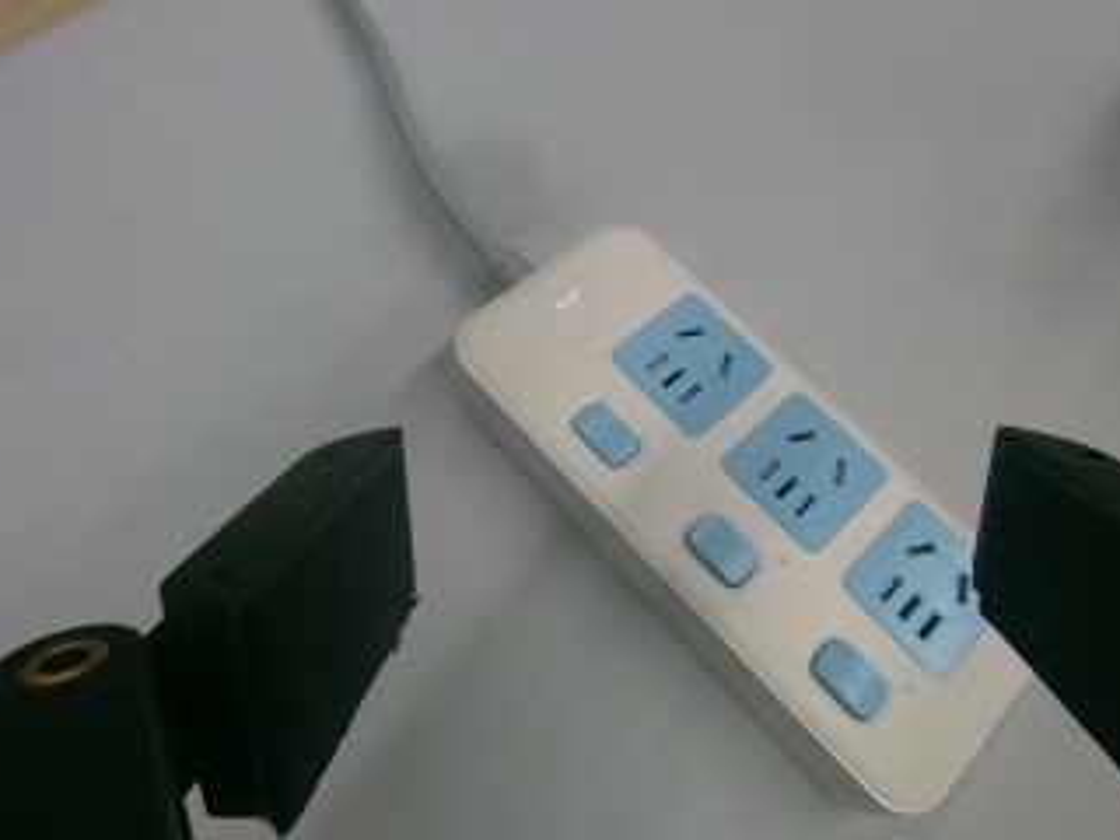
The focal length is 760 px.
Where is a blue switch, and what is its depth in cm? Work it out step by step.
Pixel: (719, 547)
Edge pixels: (695, 522), (750, 576)
Size in the image = sqrt((750 - 695)**2 + (576 - 522)**2) = 77 px
True size ~ 1.9 cm
Depth = focal length * true size / size in the image = 760 * 1.9 / 77 = 18.8 cm
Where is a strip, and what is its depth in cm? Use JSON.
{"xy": [743, 502], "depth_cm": 19.4}
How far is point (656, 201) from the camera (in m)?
0.270
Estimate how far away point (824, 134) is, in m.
0.295
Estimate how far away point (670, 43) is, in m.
0.307
